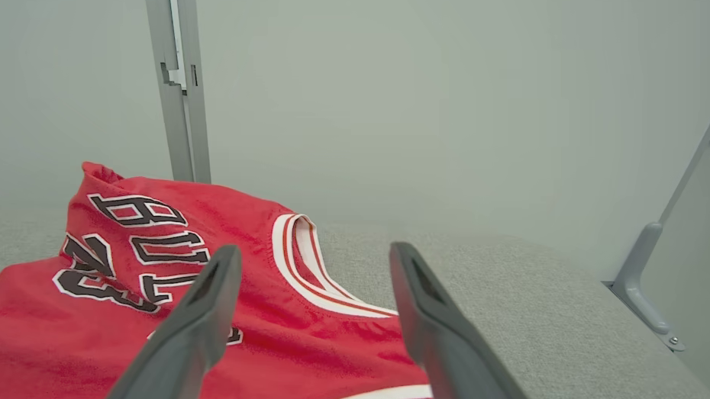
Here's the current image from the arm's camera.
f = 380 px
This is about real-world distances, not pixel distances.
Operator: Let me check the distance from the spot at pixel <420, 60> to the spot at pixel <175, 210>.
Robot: Approximately 541 mm.
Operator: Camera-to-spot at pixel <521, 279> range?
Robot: Approximately 403 mm.
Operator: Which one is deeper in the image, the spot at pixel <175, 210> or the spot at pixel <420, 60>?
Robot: The spot at pixel <420, 60>.
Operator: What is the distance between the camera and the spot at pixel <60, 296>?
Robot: Approximately 233 mm.
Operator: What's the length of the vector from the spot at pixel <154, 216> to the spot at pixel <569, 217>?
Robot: Approximately 844 mm.
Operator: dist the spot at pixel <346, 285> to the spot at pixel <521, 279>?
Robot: Approximately 186 mm.
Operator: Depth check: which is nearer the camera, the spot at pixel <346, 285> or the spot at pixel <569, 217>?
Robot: The spot at pixel <346, 285>.
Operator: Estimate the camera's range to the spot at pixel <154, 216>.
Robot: Approximately 253 mm.
